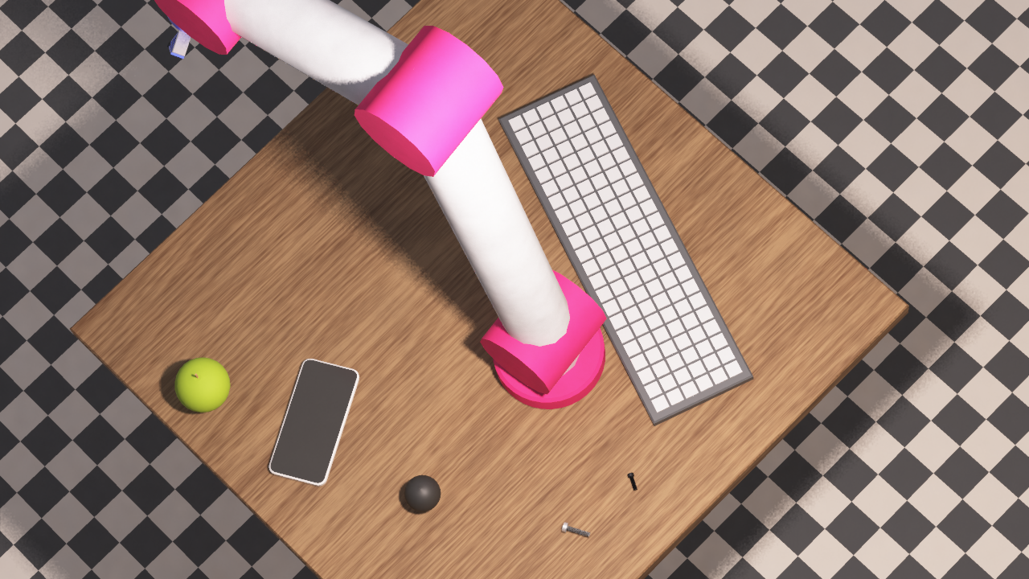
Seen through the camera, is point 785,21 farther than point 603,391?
Yes

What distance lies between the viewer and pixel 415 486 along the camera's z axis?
128.99 inches

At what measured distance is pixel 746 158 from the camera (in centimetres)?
423.0

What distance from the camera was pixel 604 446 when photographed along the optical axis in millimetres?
3316

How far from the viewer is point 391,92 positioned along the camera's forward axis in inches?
107.32

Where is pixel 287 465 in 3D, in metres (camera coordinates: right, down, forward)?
(-0.268, 0.207, 3.334)

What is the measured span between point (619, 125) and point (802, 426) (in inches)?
32.03

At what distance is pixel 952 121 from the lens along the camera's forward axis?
4220mm

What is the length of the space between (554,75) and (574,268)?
25.9 centimetres

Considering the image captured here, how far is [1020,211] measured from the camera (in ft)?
13.66

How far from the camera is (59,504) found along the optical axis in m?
4.15

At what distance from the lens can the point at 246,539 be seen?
410.2 cm

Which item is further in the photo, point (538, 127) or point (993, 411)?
point (993, 411)

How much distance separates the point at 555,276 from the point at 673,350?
0.19m

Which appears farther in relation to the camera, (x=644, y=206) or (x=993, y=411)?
(x=993, y=411)

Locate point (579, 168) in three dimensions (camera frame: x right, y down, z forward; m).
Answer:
(0.078, -0.146, 3.417)

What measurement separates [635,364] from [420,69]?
711 mm
